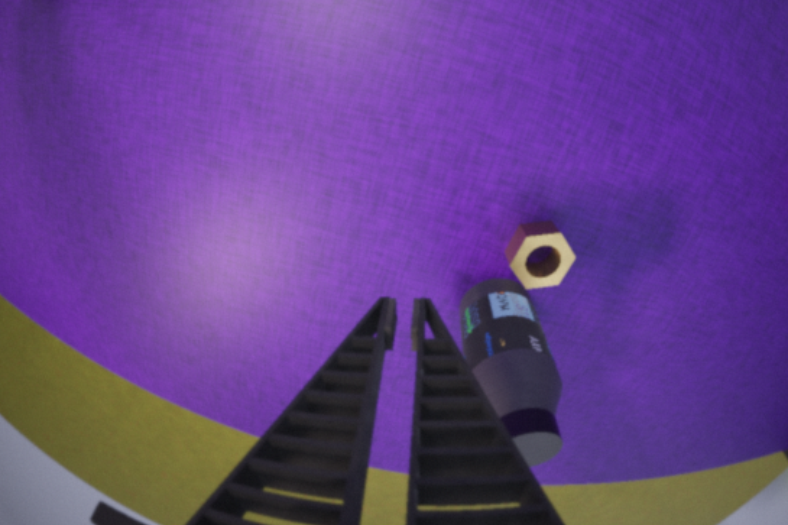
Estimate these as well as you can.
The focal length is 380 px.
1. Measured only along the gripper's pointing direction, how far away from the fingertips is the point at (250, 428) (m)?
0.084 metres
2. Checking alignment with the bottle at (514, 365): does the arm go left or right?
right
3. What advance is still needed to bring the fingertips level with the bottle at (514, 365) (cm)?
1.6 centimetres
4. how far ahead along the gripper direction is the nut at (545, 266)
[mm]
80 millimetres
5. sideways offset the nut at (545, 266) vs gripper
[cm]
7.2 centimetres right
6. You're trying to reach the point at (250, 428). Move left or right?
left
